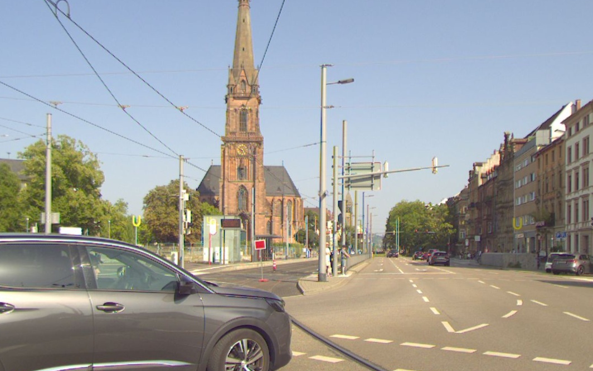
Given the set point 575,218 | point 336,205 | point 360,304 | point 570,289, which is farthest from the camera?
point 575,218

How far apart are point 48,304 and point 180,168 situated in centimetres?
3208

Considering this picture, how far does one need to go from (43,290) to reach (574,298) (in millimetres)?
12137

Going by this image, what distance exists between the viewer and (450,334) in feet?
26.1

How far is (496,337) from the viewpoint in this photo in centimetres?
772

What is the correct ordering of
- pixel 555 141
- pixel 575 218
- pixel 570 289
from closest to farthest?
1. pixel 570 289
2. pixel 575 218
3. pixel 555 141

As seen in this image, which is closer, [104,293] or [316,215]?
[104,293]

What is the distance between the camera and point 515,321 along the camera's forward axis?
9079mm

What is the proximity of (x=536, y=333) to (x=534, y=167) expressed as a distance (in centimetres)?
7921

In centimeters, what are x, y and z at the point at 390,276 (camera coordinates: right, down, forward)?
(361, 337, 2092)

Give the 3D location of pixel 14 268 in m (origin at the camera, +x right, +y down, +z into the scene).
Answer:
(-2.29, 0.64, 4.34)

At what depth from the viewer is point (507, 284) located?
55.5 feet

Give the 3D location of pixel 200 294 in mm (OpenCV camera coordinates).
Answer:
(-933, 1016, 5212)

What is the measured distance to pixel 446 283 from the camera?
1756cm

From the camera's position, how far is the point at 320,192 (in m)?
24.1

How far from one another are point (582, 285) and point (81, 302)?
53.7 ft

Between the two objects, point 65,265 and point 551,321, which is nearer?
point 65,265

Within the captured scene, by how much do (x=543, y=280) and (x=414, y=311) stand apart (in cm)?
1022

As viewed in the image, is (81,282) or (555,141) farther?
(555,141)

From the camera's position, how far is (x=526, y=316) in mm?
9660

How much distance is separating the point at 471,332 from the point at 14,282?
631 centimetres

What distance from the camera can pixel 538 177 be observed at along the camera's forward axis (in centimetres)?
7925

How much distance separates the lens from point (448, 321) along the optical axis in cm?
922
